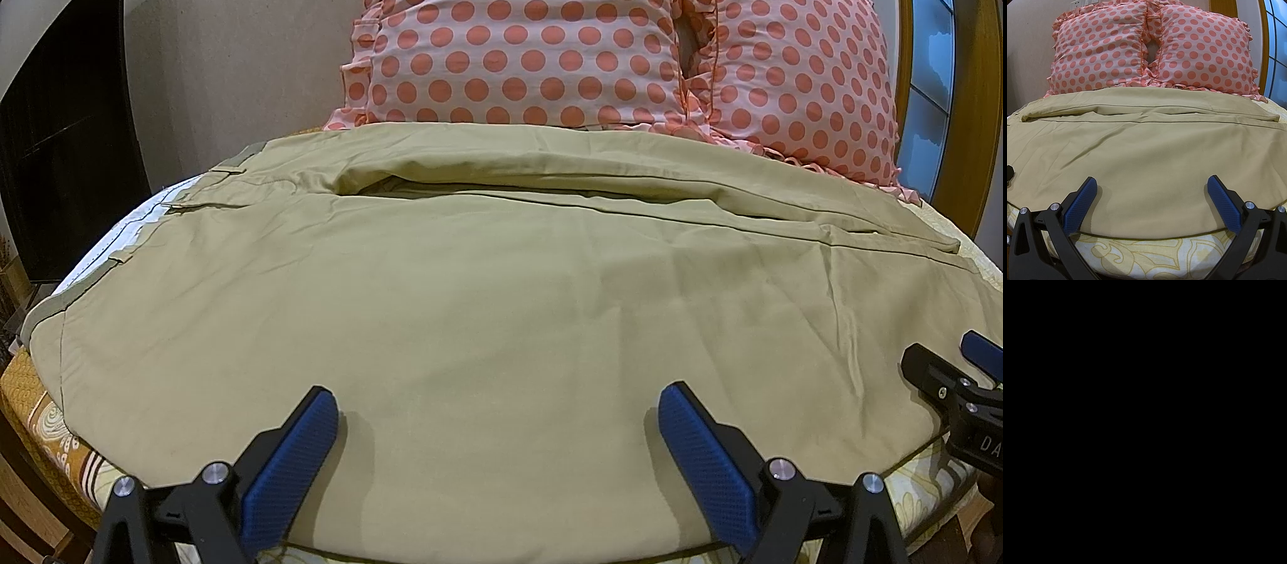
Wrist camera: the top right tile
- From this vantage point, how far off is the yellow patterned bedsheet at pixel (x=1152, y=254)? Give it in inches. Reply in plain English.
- The estimated depth of the yellow patterned bedsheet at pixel (x=1152, y=254) from the camera is 2.5 inches.
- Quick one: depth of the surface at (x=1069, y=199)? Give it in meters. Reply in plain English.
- Along the camera's viewing axis, the surface at (x=1069, y=199) is 0.072 meters out.
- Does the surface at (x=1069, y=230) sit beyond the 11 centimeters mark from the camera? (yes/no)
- no
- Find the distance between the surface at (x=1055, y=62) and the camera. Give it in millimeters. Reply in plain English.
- Seen from the camera, the surface at (x=1055, y=62) lies at a depth of 403 millimeters.
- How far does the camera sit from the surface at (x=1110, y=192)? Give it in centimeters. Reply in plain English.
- The z-distance from the camera to the surface at (x=1110, y=192) is 10.5 centimeters.
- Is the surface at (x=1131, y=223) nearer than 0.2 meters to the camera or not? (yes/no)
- yes
